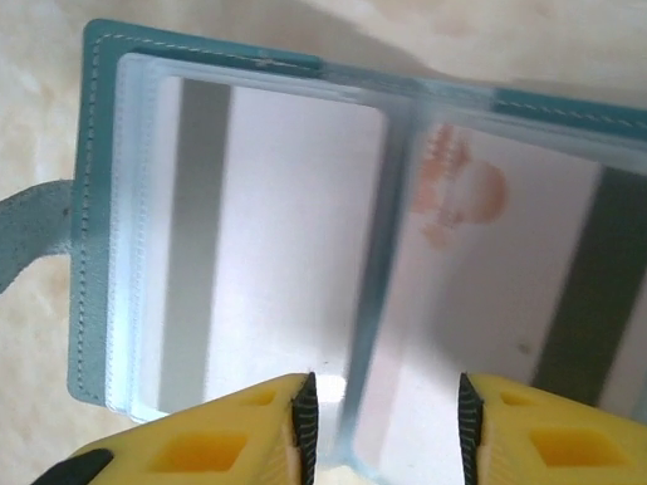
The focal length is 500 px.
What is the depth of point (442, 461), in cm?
11.0
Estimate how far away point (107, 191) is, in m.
0.123
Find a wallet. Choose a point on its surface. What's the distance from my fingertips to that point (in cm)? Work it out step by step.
Where the fingertips would meet: at (389, 398), depth: about 9.3 cm
Wallet: at (283, 212), depth: about 11.4 cm
Forward = object depth - fingertip depth = 11.4 - 9.3 = 2.1 cm
Right of the fingertips: about -2.4 cm
Down from the fingertips: about -3.5 cm
Straight-line distance = sqrt(forward^2 + right^2 + down^2) = sqrt(2.1^2 + (-2.4)^2 + (-3.5)^2) = 4.7 cm
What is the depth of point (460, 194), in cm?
10.2
